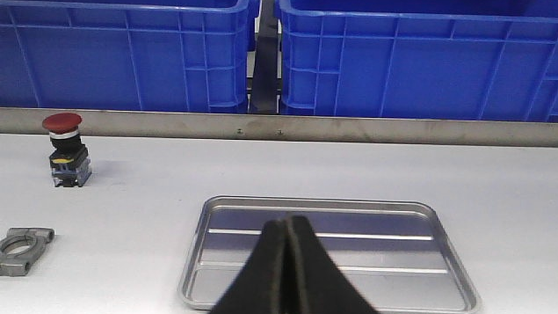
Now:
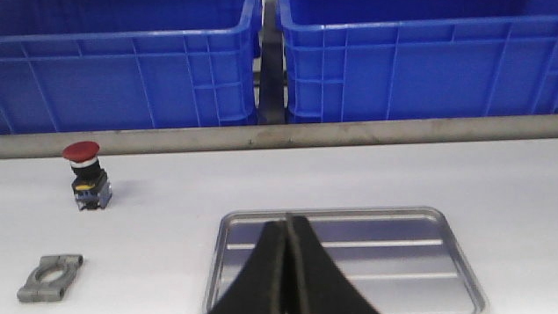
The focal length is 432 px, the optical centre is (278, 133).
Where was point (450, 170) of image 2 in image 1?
[442, 170]
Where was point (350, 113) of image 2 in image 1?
[343, 107]
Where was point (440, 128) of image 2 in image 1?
[434, 129]
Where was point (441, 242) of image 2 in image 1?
[432, 238]
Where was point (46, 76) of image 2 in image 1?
[30, 46]
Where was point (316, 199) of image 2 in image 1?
[305, 189]
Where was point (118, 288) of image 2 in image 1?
[89, 265]
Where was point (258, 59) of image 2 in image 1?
[253, 52]
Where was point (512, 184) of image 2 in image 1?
[505, 187]
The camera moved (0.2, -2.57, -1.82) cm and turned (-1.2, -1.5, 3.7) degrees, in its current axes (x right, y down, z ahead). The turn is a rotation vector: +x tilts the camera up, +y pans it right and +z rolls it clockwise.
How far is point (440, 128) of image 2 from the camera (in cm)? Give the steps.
Match in image 1: (434, 129)
Lens distortion: small
With the camera's turn undone = (434, 129) rotated by (1.2, 1.5, -3.7) degrees = (446, 109)
Parallax in y = 109 − 128 = -19 px
Pixels from centre = 109 − 133 = -24 px
Depth = (focal length × move down − pixels from centre × move ahead) ÷ parallax = (432 × (-2.57) − (-24) × (-1.82)) ÷ (-19) = (-1110.24 − 43.68) ÷ (-19) = -1153.92 ÷ (-19) = 60.7 cm
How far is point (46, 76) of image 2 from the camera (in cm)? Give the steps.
Match in image 1: (30, 46)
Lens distortion: small
With the camera's turn undone = (30, 46) rotated by (1.2, 1.5, -3.7) degrees = (39, 54)
Parallax in y = 54 − 76 = -22 px
Pixels from centre = 54 − 133 = -79 px
Depth = (focal length × move down − pixels from centre × move ahead) ÷ parallax = (432 × (-2.57) − (-79) × (-1.82)) ÷ (-22) = (-1110.24 − 143.78) ÷ (-22) = -1254.02 ÷ (-22) = 57.0 cm
